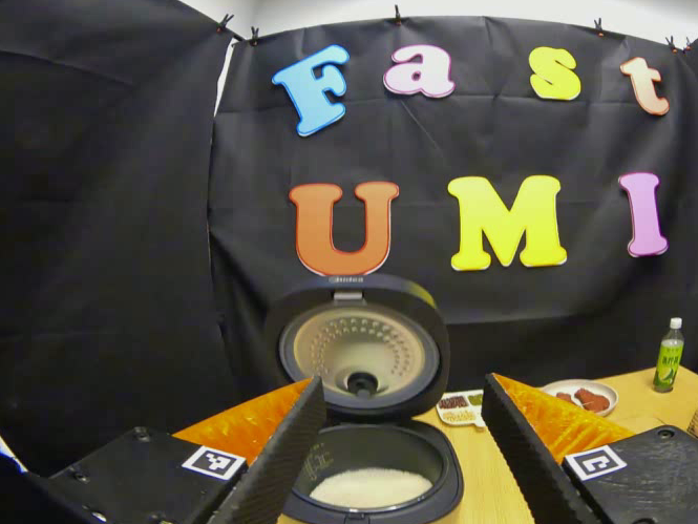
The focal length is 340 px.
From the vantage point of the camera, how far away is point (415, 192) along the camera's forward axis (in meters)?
0.99

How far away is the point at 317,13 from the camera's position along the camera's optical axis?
3.568ft

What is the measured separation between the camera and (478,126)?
3.071 feet

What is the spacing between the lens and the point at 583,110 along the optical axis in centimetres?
84.6

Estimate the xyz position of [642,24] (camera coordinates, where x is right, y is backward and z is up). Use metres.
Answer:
(1.338, -0.710, 1.302)

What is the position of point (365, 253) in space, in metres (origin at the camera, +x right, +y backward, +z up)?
(0.050, -1.016, 0.028)

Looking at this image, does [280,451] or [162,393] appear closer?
[280,451]

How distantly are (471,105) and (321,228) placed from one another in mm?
675

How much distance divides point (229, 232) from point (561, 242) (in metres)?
1.06

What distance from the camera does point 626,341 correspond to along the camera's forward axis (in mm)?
794

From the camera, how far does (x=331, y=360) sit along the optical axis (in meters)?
0.42

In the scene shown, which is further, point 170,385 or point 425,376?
point 170,385

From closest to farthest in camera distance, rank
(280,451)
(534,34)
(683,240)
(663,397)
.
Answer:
(280,451)
(663,397)
(683,240)
(534,34)

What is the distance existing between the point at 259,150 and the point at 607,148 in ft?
3.96

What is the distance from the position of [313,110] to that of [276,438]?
1.18 metres

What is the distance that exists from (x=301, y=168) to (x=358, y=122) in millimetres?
259

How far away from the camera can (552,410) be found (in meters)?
0.10

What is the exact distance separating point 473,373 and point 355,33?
4.769 ft

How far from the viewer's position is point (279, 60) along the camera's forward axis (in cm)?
109.4

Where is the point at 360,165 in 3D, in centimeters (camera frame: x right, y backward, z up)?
(3.0, -103.3, 34.9)

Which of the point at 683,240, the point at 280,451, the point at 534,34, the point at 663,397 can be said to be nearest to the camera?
the point at 280,451

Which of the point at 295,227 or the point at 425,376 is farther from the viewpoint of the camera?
the point at 295,227

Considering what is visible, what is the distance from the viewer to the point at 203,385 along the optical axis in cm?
96.8
